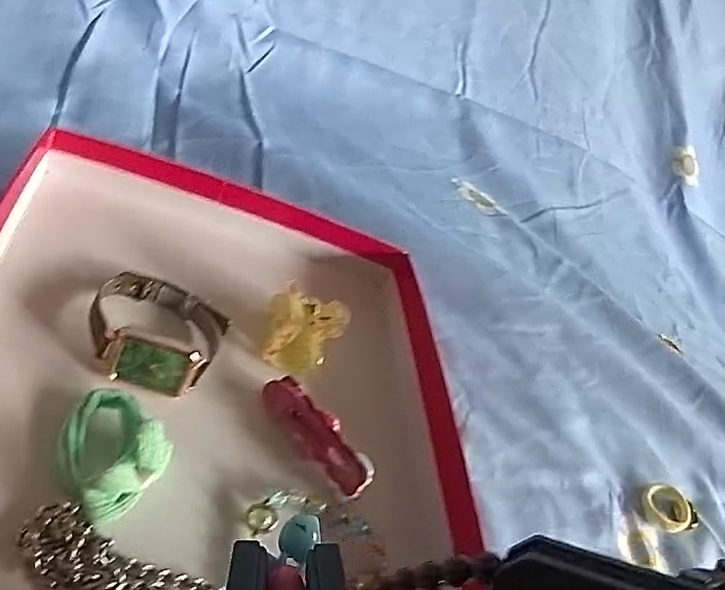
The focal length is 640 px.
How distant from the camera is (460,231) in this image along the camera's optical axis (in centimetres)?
45.8

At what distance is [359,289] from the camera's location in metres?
0.353

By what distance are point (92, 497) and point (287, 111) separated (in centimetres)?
35.6

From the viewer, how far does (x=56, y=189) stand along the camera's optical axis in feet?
0.951

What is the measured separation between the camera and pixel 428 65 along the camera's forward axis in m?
0.551

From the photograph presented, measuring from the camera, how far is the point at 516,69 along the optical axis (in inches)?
23.12

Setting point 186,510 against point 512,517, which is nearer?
point 186,510

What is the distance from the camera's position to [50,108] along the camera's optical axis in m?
0.376

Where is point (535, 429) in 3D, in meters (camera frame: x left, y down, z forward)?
(-0.098, 0.072, 0.344)

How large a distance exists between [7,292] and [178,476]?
10.6 cm

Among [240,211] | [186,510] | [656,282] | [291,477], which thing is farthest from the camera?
[656,282]

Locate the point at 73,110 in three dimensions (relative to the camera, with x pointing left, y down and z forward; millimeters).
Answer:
(186, -130, 383)

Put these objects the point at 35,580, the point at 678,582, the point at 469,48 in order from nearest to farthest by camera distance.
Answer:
1. the point at 678,582
2. the point at 35,580
3. the point at 469,48

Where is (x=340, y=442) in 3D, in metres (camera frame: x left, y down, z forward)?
(0.008, 0.058, 0.246)

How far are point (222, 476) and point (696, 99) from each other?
72.1cm

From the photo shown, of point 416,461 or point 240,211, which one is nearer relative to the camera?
point 416,461

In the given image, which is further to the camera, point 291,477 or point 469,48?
point 469,48

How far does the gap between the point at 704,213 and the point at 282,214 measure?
0.573 m

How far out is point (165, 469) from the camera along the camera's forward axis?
8.38 inches

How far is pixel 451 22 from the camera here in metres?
0.555

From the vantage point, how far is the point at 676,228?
66.8 centimetres

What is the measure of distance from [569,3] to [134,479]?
2.045ft

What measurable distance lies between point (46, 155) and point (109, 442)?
0.547 ft
